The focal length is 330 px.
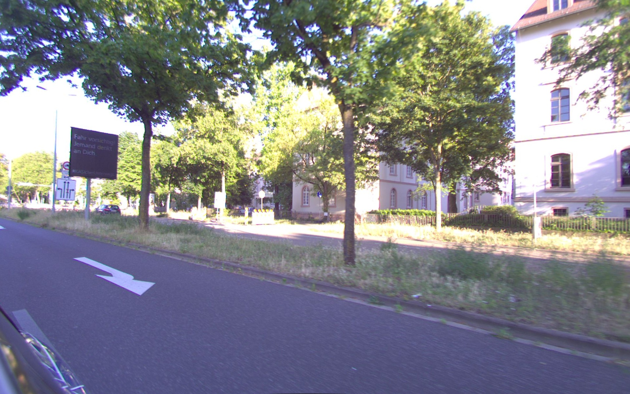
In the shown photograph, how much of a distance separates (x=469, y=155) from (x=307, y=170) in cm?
1799

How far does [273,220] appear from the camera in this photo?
2889 cm

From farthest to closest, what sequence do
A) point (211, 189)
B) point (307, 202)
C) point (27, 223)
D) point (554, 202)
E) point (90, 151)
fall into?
point (211, 189) > point (307, 202) > point (27, 223) > point (554, 202) > point (90, 151)

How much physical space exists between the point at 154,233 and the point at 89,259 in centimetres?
444

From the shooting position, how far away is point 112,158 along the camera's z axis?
1981 centimetres

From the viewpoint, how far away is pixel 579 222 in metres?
17.1

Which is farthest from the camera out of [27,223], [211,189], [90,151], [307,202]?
[211,189]

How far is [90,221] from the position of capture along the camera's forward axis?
18.9 metres

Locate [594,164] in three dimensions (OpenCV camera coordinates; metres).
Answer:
(17.19, -1.84, 19.79)

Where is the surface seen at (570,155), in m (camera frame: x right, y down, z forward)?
(16.47, -2.50, 20.70)

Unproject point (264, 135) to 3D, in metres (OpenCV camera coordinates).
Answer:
(-5.55, -7.13, 39.81)

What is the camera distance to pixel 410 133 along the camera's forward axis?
1729cm

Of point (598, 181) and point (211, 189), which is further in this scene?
point (211, 189)

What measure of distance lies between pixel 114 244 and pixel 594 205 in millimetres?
22435

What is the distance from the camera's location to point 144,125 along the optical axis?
1299 centimetres

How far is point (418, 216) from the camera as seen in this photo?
23765 millimetres

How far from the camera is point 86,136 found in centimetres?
1873

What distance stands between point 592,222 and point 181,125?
34619mm

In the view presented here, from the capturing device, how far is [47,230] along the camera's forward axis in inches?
705

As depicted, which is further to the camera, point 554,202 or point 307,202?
point 307,202

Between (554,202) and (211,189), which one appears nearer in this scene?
(554,202)

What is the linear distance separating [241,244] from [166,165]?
31851 mm

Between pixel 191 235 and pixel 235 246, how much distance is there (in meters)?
4.32
